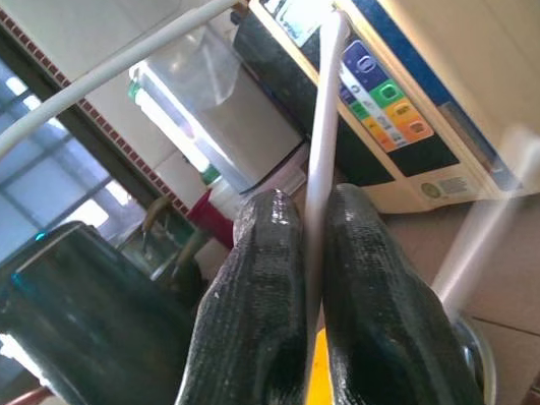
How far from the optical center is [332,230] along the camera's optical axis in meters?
0.078

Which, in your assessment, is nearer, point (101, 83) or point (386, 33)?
point (386, 33)

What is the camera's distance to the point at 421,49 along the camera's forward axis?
27.7 centimetres

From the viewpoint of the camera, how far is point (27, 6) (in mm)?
890

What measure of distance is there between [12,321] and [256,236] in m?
0.443

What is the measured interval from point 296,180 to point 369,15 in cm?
21.3

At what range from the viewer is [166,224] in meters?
0.770

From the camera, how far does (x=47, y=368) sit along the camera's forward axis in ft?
1.410

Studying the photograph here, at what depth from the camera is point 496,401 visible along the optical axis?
0.731ft

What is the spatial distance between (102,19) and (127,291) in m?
0.713

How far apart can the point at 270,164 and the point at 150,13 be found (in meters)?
0.637

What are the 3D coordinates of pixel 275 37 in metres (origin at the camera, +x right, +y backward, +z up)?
(0.005, -0.394, 0.163)

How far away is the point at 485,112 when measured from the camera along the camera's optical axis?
0.283 m

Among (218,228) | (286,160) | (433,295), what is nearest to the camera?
(433,295)

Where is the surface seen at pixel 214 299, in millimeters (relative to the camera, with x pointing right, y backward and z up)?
(-9, -64, -15)

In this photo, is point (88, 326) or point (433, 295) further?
point (88, 326)

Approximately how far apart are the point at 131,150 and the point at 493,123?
2.619ft

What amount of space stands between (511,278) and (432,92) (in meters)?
0.146

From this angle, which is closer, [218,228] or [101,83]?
[101,83]

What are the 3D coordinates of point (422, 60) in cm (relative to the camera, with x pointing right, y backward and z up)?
(10.9, -28.3, 10.2)

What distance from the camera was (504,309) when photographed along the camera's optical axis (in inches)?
10.51

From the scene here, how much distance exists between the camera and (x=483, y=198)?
0.331 m

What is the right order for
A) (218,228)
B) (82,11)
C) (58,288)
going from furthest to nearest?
(82,11) → (218,228) → (58,288)
